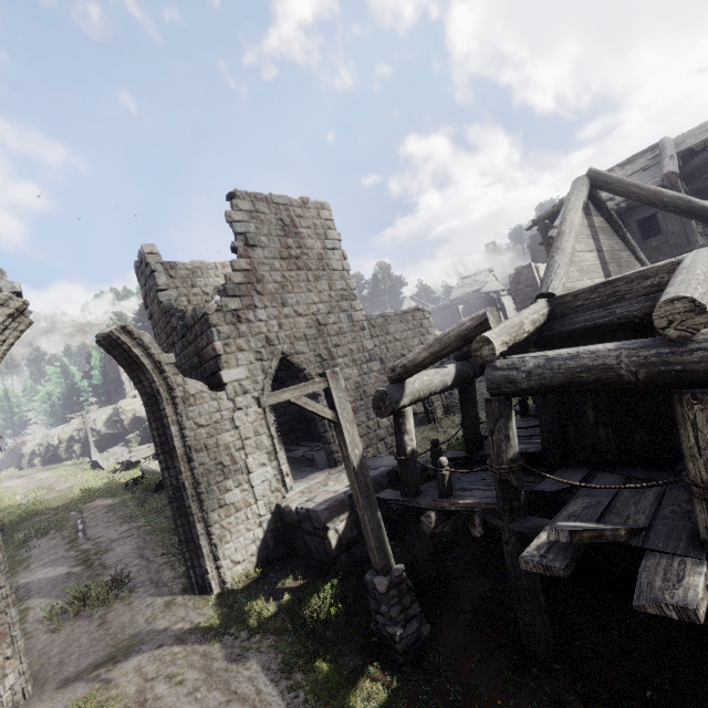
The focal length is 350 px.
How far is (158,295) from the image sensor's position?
42.1ft

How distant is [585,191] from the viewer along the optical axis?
9.21 meters

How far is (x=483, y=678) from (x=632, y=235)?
18.3 m

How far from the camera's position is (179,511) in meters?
8.65

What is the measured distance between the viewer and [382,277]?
71.2 metres

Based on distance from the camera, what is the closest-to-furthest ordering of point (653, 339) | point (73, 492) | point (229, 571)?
point (653, 339) < point (229, 571) < point (73, 492)

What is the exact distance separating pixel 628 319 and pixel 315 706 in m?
7.40

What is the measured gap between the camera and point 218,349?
32.6 feet

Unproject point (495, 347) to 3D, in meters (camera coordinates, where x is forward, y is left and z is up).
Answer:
(5.09, -2.03, 0.09)

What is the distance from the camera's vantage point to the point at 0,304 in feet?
23.7

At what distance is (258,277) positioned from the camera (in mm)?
11375

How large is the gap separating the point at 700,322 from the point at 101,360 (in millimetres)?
63900

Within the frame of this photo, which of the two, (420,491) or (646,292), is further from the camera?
(420,491)

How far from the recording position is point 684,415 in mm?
3613

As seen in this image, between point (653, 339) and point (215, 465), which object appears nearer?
point (653, 339)

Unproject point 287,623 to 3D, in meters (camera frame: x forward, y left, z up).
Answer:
(6.98, 1.32, -5.31)

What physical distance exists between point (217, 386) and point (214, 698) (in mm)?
6792

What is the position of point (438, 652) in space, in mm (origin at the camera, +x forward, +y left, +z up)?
(5730, -1370, -4826)

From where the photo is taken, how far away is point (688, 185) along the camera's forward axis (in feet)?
52.7

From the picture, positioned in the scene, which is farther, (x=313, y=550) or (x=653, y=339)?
(x=313, y=550)

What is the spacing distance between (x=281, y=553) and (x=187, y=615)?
2.44 metres

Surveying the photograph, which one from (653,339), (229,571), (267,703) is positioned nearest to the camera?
(653,339)

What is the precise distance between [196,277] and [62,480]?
2144cm
